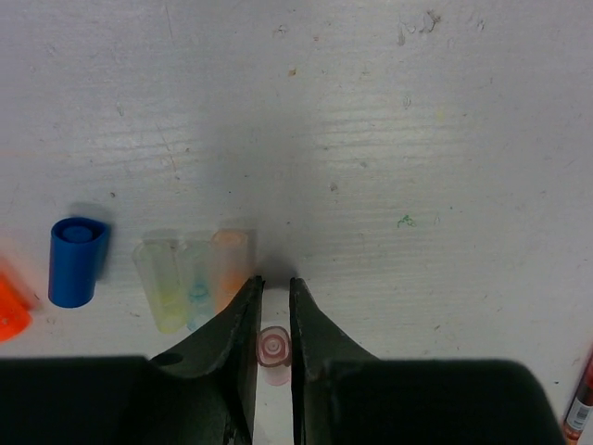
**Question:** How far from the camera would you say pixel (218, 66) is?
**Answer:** I'd estimate 4.0 inches.

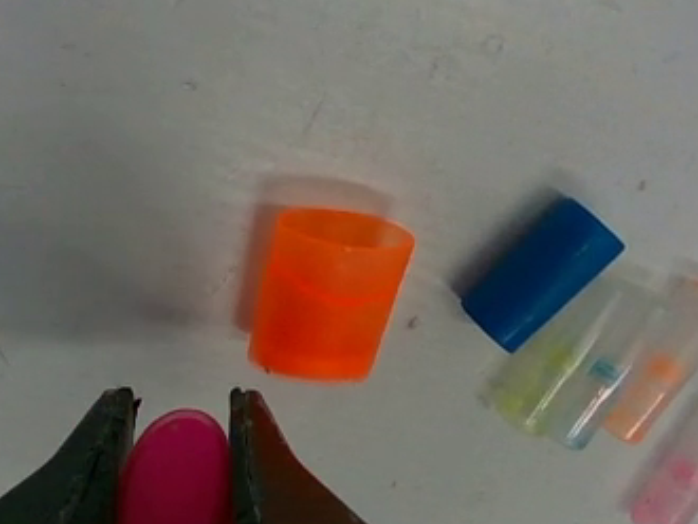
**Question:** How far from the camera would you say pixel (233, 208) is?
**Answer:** I'd estimate 6.0 inches.

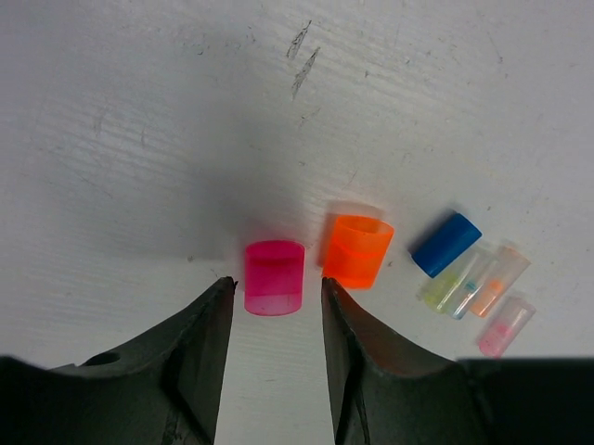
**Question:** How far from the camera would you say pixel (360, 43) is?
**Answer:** I'd estimate 5.2 inches.

